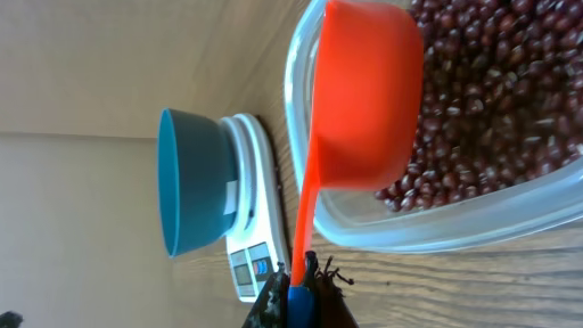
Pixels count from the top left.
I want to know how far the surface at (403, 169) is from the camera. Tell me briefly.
The depth of the surface at (403, 169) is 4.3 inches.
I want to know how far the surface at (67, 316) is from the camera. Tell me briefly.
The depth of the surface at (67, 316) is 40.4 inches.
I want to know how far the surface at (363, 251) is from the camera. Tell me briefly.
The depth of the surface at (363, 251) is 10.5 inches.
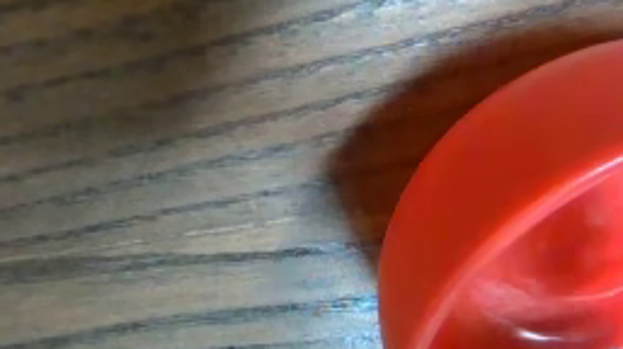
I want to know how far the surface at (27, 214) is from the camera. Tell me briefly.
The depth of the surface at (27, 214) is 4.1 inches.
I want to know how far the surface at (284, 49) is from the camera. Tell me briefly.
The depth of the surface at (284, 49) is 3.8 inches.
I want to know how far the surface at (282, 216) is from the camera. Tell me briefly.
The depth of the surface at (282, 216) is 4.2 inches.
